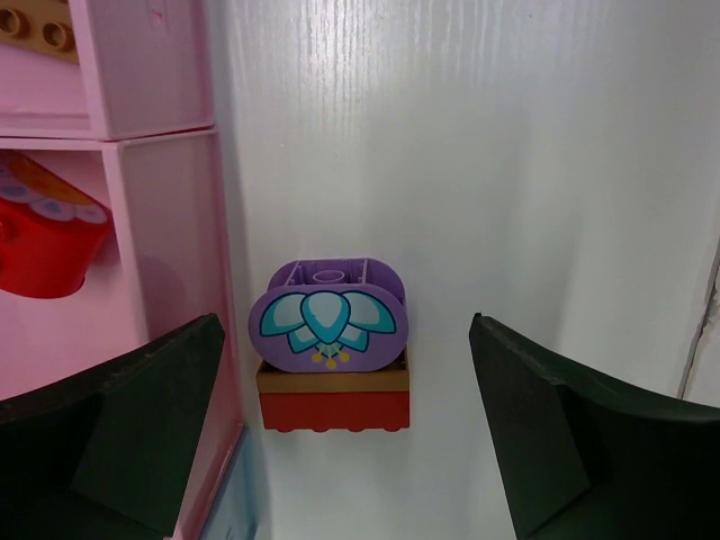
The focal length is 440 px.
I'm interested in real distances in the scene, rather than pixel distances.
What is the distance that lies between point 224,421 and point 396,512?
0.113 metres

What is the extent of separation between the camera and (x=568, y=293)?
7.66 inches

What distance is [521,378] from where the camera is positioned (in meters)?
0.102

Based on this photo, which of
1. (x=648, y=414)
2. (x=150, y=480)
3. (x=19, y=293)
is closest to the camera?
(x=648, y=414)

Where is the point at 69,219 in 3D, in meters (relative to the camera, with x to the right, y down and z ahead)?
(-0.114, -0.019, 0.168)

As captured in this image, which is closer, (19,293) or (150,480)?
(150,480)

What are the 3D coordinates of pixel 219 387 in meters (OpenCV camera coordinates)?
(-0.066, 0.053, 0.200)

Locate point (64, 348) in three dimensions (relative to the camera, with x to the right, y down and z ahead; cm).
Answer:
(-14.7, 3.8, 21.5)

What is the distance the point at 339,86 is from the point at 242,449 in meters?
0.179

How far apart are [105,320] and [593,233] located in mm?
225

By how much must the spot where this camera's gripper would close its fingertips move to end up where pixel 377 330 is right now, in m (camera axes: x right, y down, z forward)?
(0.012, 0.005, 0.023)

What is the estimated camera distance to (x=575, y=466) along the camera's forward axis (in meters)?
0.077

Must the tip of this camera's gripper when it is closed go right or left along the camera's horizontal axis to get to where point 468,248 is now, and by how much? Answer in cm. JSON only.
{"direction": "right", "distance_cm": 5.2}

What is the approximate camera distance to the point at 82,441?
0.078 meters

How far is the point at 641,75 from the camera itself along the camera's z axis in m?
0.163

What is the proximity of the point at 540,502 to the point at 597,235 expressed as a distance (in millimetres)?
128

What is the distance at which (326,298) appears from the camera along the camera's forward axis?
6.62 inches

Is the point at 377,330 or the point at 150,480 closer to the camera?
the point at 150,480

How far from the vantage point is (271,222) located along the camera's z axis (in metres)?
0.190

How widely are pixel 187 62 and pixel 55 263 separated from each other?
91mm

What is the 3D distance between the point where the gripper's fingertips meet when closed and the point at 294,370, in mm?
44

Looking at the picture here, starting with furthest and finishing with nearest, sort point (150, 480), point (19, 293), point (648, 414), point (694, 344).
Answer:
point (694, 344) > point (19, 293) > point (150, 480) > point (648, 414)

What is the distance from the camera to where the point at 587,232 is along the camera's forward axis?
0.184 meters

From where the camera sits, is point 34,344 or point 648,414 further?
point 34,344

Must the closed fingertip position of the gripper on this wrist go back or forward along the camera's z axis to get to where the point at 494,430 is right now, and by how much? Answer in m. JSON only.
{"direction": "back", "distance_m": 0.024}

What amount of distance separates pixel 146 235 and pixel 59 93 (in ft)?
0.296

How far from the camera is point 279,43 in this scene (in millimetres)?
166
